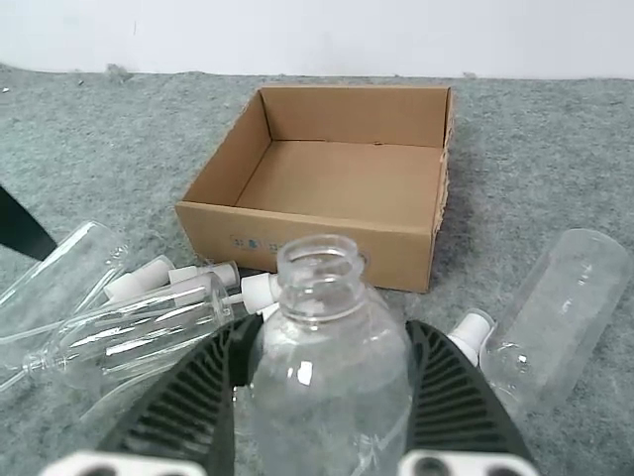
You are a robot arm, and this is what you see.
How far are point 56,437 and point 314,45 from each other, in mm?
approximately 400 millimeters
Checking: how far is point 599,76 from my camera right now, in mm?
approximately 406 millimeters
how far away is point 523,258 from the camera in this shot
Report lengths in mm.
approximately 278 millimeters
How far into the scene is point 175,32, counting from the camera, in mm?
approximately 494 millimeters
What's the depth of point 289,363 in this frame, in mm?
approximately 110 millimeters
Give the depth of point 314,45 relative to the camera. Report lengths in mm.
approximately 461 millimeters
